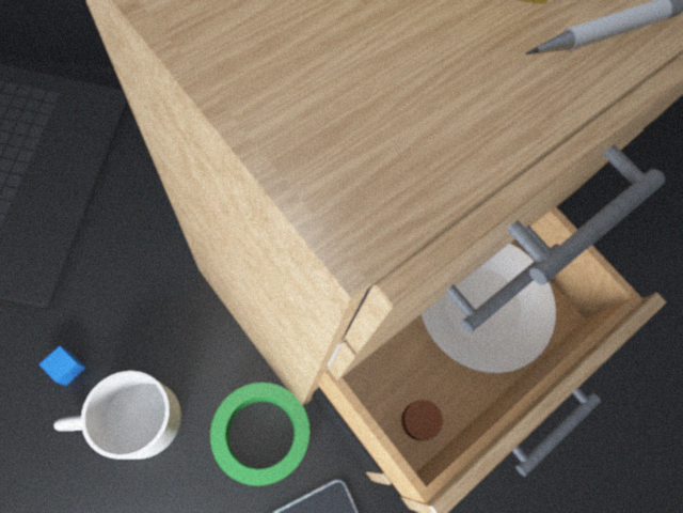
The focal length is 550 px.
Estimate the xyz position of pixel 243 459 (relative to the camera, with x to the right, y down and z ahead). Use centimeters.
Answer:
(-11.3, 23.4, 63.6)

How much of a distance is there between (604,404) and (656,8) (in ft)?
1.859

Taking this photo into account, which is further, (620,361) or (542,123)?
(620,361)

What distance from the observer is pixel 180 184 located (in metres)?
0.400

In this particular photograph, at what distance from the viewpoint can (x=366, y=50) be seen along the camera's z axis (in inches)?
9.91

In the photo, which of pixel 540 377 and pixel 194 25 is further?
pixel 540 377

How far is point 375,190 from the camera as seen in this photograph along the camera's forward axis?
8.95 inches

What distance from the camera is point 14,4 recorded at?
936mm

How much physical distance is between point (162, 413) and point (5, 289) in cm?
24.4

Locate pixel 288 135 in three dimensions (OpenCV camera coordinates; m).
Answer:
(-0.022, -0.051, 0.232)

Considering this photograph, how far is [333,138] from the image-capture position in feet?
0.767

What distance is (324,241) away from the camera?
21.7 cm

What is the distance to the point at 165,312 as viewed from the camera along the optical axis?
68.4cm

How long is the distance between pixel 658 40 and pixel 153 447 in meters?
0.556

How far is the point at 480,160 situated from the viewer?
23.8 centimetres

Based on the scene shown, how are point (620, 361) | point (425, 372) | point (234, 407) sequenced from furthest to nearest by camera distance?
point (620, 361) > point (234, 407) > point (425, 372)

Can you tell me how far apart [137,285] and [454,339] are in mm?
397
